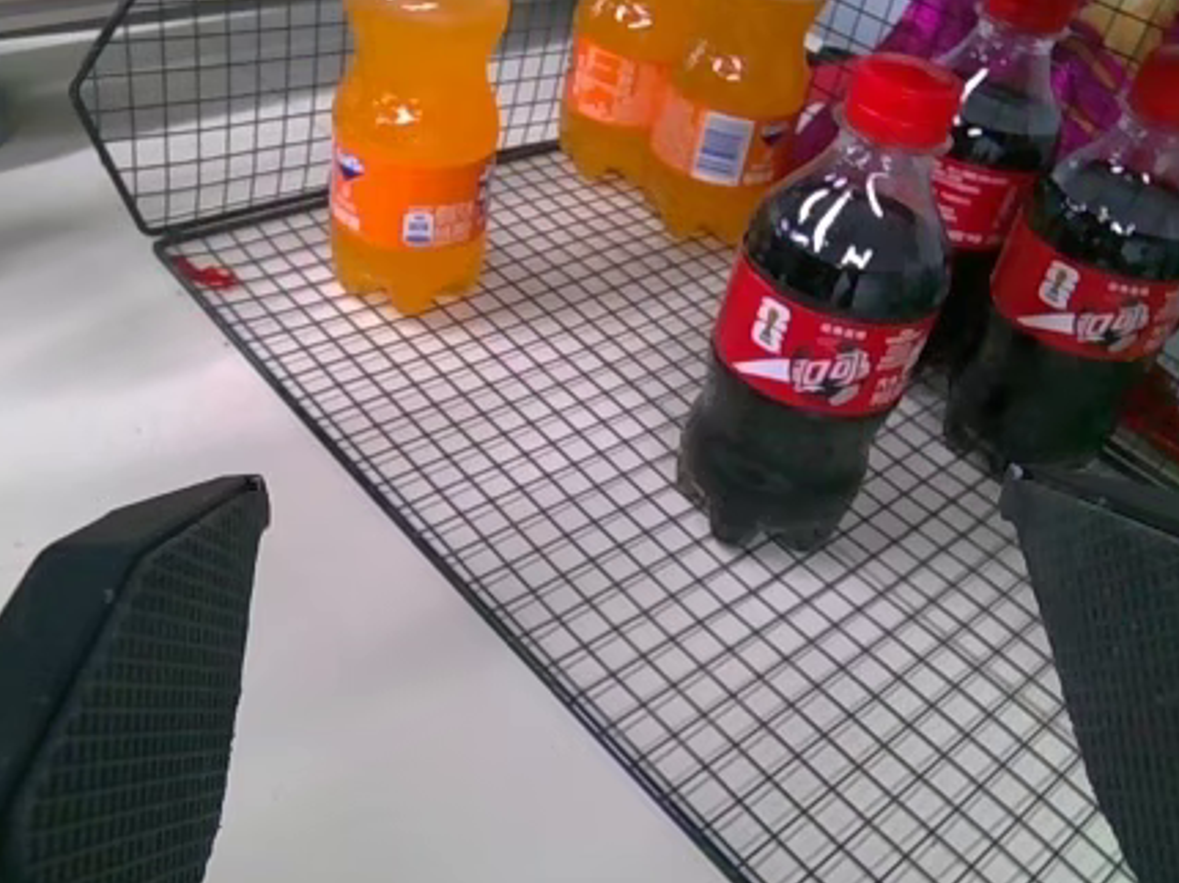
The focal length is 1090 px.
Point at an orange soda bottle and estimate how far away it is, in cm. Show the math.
Pixel: (725, 122)
Edges: (697, 35), (808, 67)
Span in the image = sqrt((808 - 697)**2 + (67 - 35)**2) = 116 px
Physical span ~ 4.8 cm
Distance from the camera = focal length * physical span / span in the image = 1090 * 4.8 / 116 = 45.1 cm
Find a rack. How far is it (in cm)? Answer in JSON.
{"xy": [840, 717], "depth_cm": 31.5}
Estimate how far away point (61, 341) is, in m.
0.38
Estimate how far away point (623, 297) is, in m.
0.46
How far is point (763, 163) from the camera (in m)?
0.47
